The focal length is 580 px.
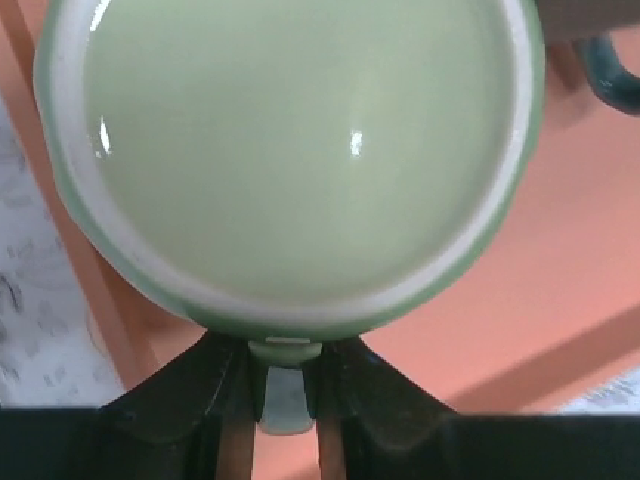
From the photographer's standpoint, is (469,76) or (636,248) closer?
(469,76)

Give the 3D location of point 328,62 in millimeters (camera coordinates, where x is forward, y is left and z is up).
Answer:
(88, -1, 27)

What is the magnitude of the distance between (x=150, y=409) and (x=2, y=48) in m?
0.116

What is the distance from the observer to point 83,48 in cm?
8.4

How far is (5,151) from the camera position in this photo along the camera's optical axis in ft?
0.596

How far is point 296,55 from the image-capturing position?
8.7 centimetres

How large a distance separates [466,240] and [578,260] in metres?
0.174

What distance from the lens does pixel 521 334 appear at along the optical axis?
0.805ft

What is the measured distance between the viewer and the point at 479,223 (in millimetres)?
95

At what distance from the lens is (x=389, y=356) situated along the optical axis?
0.227 meters

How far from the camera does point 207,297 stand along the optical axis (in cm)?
9.1

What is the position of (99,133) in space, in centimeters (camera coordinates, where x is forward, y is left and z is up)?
(8.6, 3.3, 1.6)

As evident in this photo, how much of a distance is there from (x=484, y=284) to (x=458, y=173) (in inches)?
5.90

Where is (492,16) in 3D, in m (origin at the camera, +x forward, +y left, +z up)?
(0.091, -0.027, 0.035)

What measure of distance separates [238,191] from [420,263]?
0.103 ft

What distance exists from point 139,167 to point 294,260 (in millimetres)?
28

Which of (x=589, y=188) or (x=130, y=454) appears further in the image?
(x=589, y=188)

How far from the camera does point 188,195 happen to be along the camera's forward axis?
0.288 feet

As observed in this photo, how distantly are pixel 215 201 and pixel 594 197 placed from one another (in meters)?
0.201

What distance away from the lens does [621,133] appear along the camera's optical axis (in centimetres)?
24.0

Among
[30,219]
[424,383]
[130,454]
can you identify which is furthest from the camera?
[424,383]

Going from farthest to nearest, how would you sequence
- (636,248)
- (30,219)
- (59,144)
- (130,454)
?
(636,248)
(30,219)
(59,144)
(130,454)

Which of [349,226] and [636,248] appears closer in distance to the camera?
[349,226]
